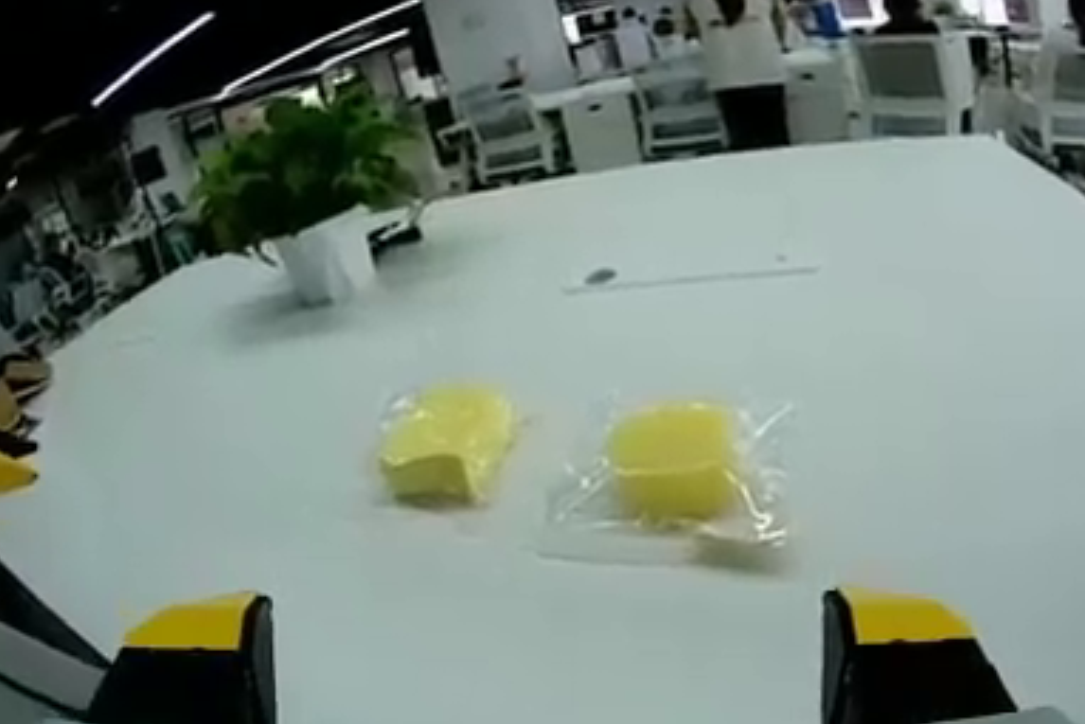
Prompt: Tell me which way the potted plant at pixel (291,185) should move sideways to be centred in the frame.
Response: Right.

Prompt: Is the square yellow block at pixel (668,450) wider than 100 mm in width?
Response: No.

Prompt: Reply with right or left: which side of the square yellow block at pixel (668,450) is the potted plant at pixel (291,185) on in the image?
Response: Left.

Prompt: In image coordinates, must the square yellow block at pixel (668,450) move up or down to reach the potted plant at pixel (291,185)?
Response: Up.

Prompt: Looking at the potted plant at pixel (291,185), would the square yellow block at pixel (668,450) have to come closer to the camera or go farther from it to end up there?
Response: Farther.

